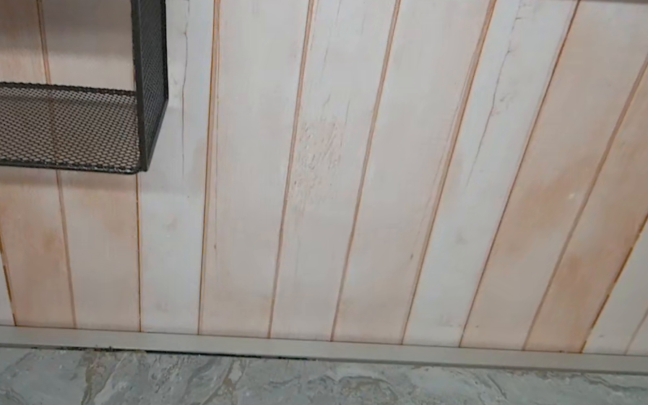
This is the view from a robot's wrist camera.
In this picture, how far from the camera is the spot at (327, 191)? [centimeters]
44.5 centimeters
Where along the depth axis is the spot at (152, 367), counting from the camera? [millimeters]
448 millimeters
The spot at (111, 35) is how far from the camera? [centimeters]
34.7 centimeters
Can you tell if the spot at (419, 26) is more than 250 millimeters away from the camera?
yes
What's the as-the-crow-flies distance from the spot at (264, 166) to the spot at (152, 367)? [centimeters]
20.9 centimeters
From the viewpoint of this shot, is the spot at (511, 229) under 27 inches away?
yes
